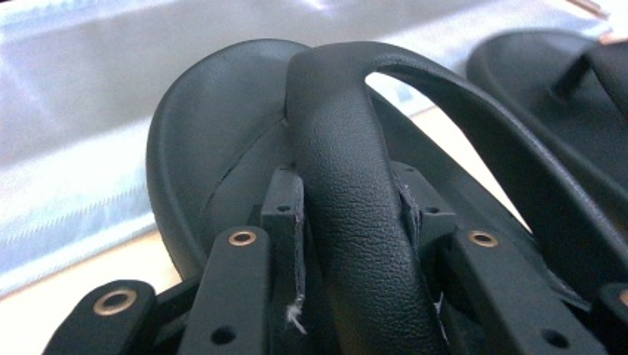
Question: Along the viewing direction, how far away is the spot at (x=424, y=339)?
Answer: 6.5 cm.

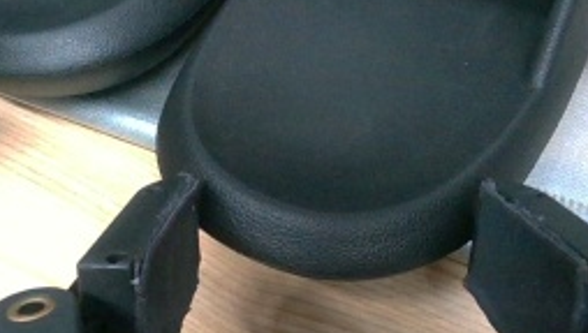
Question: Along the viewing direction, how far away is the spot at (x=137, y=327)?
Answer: 6.7 cm.

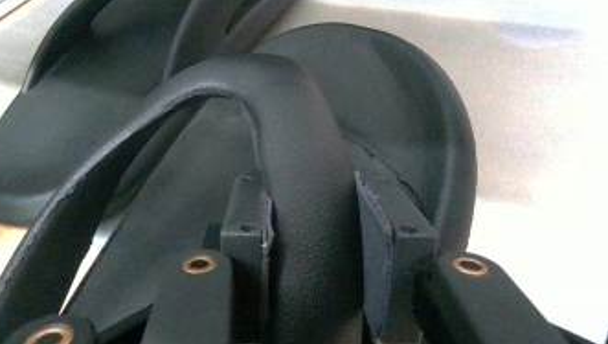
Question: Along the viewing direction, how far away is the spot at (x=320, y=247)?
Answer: 8.3 cm.

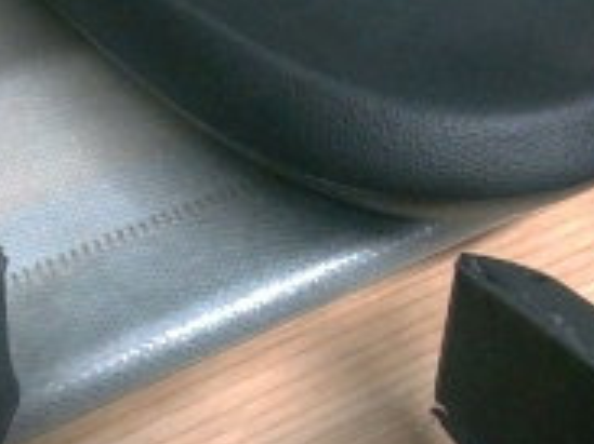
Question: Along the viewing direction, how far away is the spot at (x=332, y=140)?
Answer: 10.7 cm.

